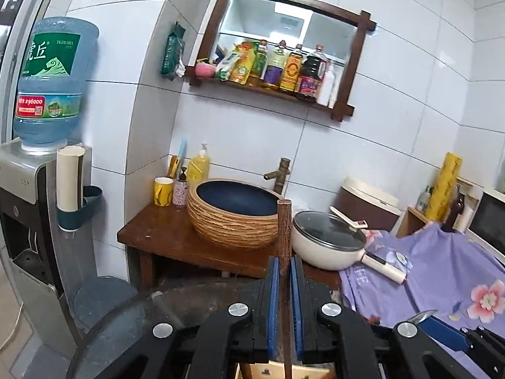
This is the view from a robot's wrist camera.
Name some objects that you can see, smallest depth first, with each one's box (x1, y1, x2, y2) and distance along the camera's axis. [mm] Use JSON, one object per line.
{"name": "round wash basin", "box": [187, 179, 280, 249], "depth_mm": 749}
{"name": "white frying pan", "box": [291, 211, 405, 284], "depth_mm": 789}
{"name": "dark sauce bottle", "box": [295, 44, 328, 103], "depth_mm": 907}
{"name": "yellow cup", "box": [154, 177, 173, 206], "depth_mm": 932}
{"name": "dark sauce bottle", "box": [441, 185, 465, 232], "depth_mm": 938}
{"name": "yellow soap bottle", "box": [186, 143, 210, 184], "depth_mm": 1033}

